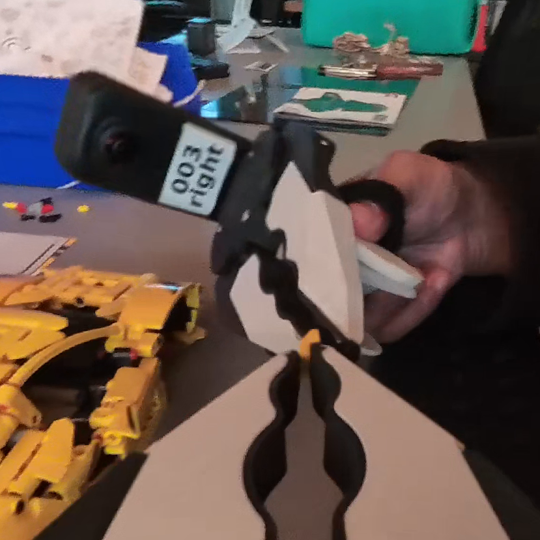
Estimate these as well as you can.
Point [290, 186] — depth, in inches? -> ~8.8 inches
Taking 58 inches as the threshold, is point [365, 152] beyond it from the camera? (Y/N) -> N
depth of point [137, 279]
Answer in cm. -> ~34.0 centimeters
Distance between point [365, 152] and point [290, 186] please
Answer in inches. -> ~19.7 inches
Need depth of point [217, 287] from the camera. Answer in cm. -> ~27.4 centimeters
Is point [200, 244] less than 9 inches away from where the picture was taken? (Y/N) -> N
